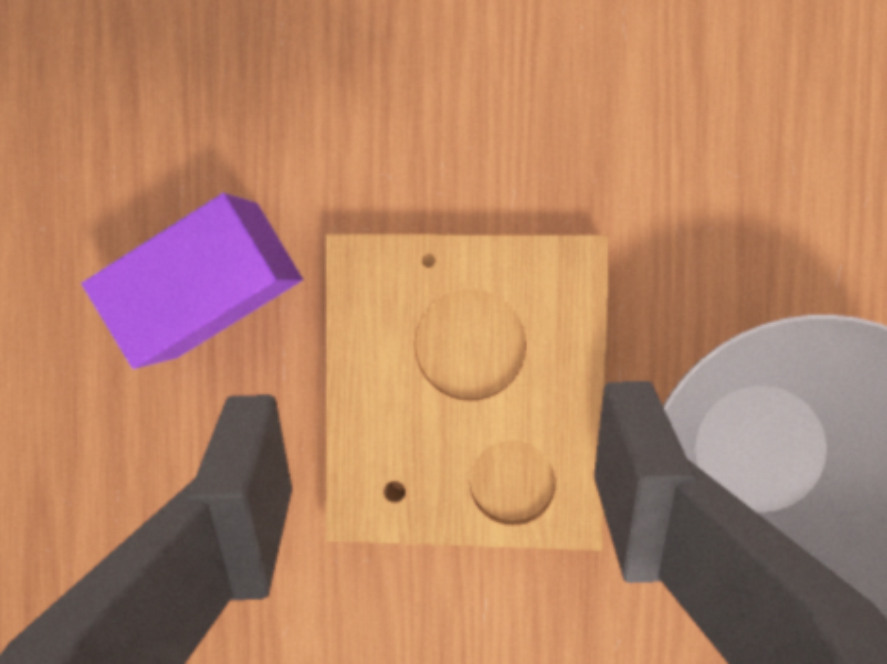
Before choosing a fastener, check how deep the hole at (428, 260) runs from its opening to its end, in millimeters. 7
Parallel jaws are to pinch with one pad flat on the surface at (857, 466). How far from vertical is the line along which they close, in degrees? 52
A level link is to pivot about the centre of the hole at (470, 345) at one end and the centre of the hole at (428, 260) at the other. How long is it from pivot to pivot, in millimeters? 43
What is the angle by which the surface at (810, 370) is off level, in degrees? 53
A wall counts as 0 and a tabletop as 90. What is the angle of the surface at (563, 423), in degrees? 90
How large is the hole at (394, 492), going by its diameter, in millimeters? 10
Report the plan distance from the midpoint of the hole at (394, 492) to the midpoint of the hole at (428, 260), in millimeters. 107
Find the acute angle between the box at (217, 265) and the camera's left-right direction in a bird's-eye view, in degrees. 31
